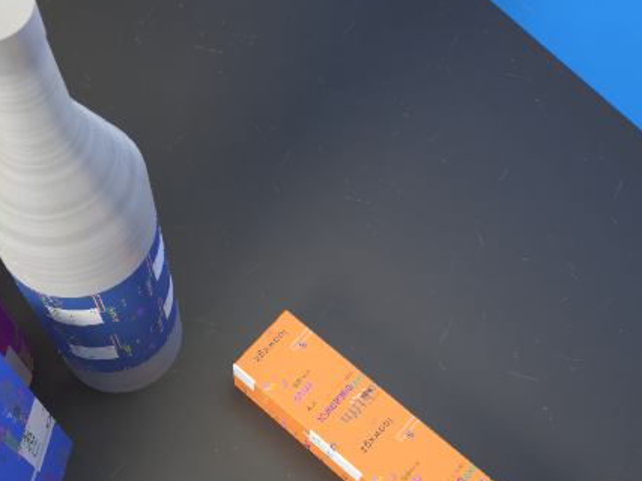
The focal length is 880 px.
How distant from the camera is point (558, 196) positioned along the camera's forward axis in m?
0.613

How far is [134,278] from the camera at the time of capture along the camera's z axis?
0.411 metres

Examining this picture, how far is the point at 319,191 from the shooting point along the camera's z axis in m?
0.603

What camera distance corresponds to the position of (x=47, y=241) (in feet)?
1.171

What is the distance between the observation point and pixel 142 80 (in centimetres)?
63.6

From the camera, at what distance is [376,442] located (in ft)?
1.603

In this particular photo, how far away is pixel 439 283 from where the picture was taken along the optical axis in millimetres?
578

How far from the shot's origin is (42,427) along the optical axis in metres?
0.449
